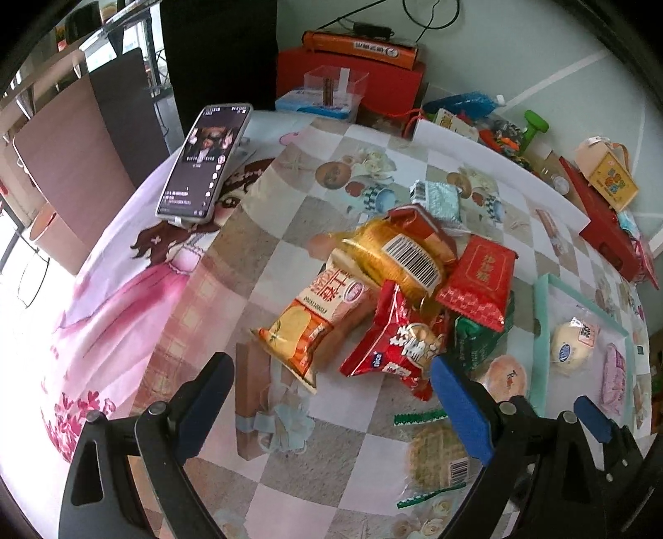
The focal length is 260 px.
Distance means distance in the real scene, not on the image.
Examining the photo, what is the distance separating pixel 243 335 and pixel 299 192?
0.522 feet

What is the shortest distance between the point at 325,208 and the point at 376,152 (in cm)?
13.0

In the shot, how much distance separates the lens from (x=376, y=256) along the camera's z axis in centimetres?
18.7

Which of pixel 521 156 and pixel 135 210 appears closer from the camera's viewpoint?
pixel 135 210

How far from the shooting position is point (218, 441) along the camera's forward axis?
0.150m

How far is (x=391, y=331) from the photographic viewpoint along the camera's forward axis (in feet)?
0.523

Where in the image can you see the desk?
[103,315]

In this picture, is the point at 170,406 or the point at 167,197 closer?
the point at 170,406

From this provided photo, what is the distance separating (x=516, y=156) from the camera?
0.430 meters

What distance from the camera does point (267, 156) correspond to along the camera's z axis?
294 mm

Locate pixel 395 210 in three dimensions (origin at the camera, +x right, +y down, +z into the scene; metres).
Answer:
(0.055, -0.062, 0.202)

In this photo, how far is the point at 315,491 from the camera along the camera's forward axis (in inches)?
5.58

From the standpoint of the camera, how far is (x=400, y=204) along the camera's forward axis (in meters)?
0.271

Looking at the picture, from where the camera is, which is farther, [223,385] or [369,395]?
[369,395]

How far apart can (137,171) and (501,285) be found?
32.54 inches

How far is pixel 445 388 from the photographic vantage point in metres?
0.093

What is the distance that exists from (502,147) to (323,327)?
56.2 centimetres

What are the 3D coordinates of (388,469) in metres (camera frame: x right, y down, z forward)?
(0.044, 0.140, 0.153)
